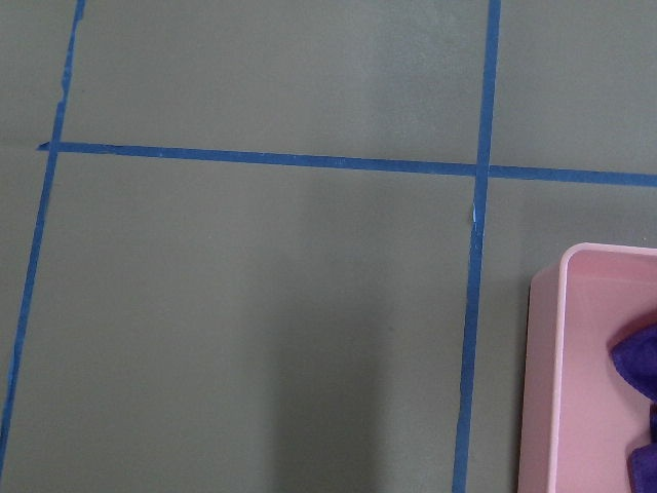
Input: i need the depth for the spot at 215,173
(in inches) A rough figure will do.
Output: It's about 17 inches away.
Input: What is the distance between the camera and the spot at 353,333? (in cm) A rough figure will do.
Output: Somewhere near 40 centimetres.
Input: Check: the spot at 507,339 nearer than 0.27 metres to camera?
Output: No
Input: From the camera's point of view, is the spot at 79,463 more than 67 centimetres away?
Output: No
